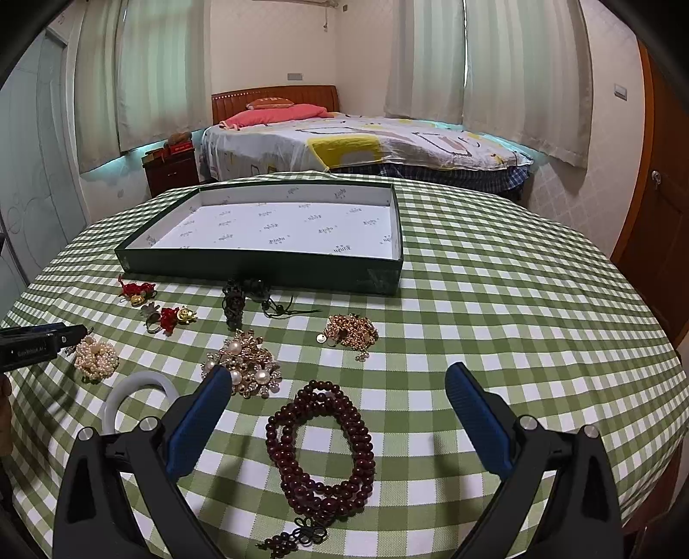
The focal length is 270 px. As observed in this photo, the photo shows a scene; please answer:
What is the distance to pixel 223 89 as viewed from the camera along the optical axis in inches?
69.65

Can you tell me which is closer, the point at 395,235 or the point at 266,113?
the point at 395,235

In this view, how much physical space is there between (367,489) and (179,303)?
0.709 ft

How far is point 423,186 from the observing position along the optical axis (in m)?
0.538

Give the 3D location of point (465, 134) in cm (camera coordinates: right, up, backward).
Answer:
(77.4, 96.1, -122.6)

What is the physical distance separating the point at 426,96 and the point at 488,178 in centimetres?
104.1

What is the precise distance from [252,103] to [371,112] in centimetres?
115.1

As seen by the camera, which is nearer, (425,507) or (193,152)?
(425,507)

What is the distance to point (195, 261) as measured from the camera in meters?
0.228

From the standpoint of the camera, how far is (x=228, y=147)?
1.192 meters

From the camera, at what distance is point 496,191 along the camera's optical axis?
1.095 metres

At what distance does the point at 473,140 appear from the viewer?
3.575 ft

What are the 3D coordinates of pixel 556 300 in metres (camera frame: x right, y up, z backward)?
(0.239, -0.006, -0.212)

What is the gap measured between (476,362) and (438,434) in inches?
2.51

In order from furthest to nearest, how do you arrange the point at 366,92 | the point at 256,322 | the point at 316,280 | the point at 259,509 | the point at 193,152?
the point at 366,92
the point at 193,152
the point at 316,280
the point at 256,322
the point at 259,509

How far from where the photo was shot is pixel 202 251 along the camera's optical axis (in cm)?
21.8

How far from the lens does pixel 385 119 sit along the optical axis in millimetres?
1705

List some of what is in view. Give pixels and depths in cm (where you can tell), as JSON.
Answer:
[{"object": "box", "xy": [259, 267], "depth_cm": 22.0}, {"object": "pearl brooch", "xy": [246, 366], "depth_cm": 15.8}, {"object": "gold chain", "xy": [351, 331]}]
